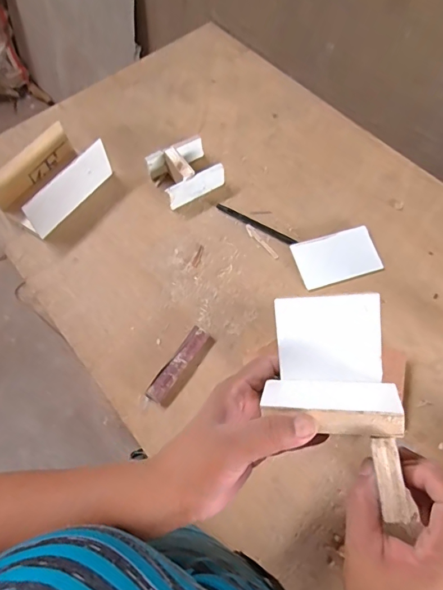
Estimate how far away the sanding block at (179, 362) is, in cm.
49.8
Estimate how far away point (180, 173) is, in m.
0.596
